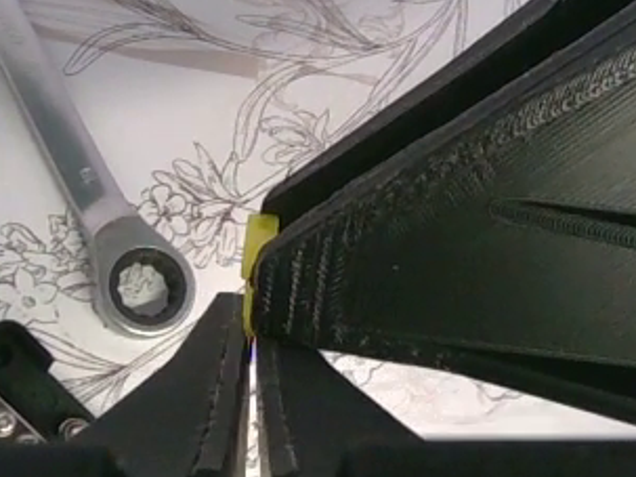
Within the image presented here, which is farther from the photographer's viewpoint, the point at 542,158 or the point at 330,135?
the point at 330,135

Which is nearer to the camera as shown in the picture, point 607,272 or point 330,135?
point 607,272

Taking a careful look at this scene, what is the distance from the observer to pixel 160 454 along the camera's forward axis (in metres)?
0.077

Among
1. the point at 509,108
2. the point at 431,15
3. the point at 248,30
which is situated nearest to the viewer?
the point at 509,108

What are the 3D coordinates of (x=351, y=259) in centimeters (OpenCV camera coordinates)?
(0.4, 0.3, 11.1)

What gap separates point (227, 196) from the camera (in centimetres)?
32.7

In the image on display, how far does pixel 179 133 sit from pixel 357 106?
87 mm

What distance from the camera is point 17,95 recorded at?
293 millimetres

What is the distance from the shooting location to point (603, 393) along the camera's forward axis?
0.366ft

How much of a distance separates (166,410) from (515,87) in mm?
59

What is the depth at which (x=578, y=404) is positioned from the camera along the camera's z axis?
0.371 ft

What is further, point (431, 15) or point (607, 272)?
point (431, 15)

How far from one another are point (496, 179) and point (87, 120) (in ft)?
0.764

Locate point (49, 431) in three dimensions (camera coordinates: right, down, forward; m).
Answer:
(-0.083, 0.060, 0.250)

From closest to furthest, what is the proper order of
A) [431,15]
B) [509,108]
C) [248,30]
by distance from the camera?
[509,108]
[248,30]
[431,15]

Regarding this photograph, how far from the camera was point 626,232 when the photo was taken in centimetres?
10.9

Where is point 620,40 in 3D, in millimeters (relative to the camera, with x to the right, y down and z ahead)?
(36, -23, 99)

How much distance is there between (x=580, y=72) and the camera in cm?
10.0

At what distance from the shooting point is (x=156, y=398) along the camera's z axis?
94 millimetres

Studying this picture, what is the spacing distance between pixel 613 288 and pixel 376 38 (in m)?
0.292

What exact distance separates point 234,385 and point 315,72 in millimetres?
279

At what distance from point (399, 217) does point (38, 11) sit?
0.250m

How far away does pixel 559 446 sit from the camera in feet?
0.114
